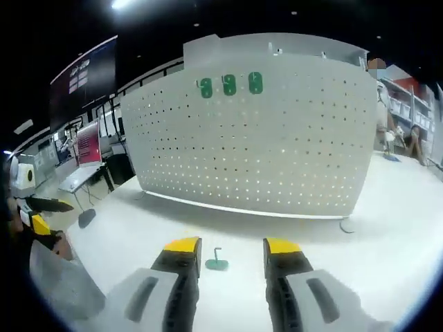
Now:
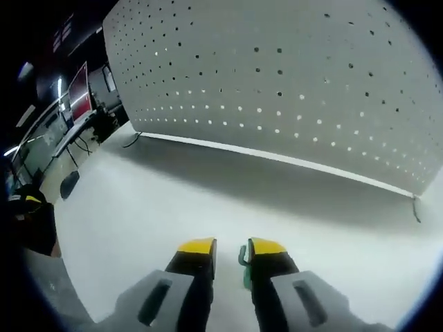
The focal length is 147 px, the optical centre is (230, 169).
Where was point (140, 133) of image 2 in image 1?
[146, 191]
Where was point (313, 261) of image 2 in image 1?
[246, 255]
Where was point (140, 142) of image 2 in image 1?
[147, 197]
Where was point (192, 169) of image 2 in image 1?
[185, 217]
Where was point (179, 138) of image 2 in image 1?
[178, 199]
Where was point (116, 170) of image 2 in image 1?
[133, 215]
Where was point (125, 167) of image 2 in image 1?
[140, 213]
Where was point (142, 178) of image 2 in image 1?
[155, 221]
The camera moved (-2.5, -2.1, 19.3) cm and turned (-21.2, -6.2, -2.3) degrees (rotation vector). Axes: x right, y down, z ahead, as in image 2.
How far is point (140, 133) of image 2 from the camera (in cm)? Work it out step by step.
Match in image 1: (146, 191)
Lens distortion: too large to triangulate
Depth by eye ~ 34.4 cm
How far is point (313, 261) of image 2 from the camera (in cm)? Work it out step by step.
Match in image 1: (246, 255)
Lens distortion: too large to triangulate
Depth by eye ~ 10.9 cm
